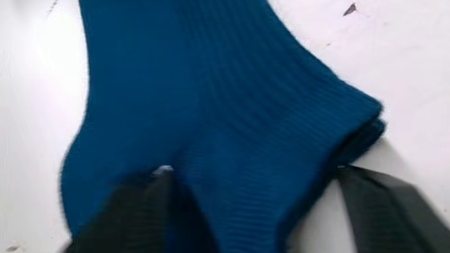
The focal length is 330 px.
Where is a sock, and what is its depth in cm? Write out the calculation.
Location: (205, 88)
Edges: (87, 107), (384, 125)
Span in the image = √((384 − 87)² + (125 − 107)²) = 298 px
True span ≈ 11.3 cm
Distance = focal length × true span / span in the image = 330 × 11.3 / 298 = 12.5 cm
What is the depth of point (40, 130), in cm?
14.1
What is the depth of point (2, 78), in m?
0.162
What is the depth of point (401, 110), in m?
0.104
